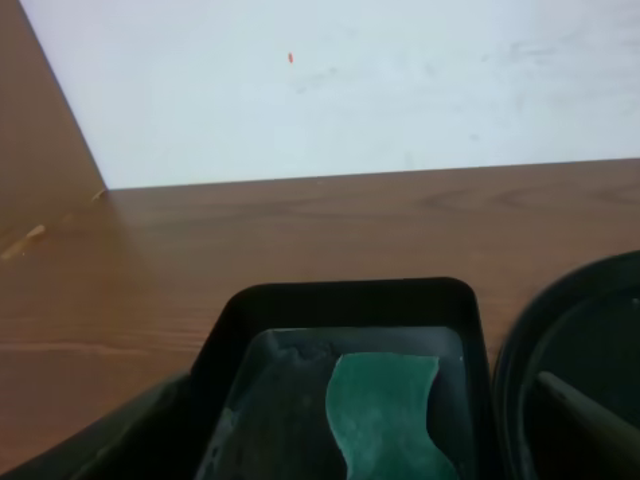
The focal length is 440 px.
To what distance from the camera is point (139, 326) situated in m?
0.415

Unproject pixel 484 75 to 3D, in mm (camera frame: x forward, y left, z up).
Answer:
(520, -203, 203)

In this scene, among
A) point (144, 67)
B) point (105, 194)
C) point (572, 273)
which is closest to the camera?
point (572, 273)

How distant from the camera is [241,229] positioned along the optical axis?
0.545 m

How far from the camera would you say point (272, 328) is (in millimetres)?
369

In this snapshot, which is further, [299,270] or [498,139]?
[498,139]

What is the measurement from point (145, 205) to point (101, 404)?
0.381 m

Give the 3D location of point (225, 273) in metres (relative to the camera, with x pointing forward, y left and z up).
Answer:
(0.466, 0.097, -0.035)

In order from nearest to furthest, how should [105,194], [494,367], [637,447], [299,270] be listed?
[637,447]
[494,367]
[299,270]
[105,194]

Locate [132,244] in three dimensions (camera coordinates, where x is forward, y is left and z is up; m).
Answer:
(0.565, 0.231, -0.005)

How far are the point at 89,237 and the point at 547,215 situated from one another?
569 millimetres

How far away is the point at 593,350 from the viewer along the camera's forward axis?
28.3cm

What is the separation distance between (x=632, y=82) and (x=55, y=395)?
2.190 feet

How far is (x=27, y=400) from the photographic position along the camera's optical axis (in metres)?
0.359

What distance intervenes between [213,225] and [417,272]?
28.3 centimetres

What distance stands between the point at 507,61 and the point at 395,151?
17.9 cm

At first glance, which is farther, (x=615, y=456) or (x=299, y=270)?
(x=299, y=270)

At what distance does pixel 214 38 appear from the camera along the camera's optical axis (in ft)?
1.882

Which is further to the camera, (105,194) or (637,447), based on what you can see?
(105,194)

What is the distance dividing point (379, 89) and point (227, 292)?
0.321 metres

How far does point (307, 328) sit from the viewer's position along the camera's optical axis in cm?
36.5

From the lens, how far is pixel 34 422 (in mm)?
338

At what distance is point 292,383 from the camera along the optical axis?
317 mm
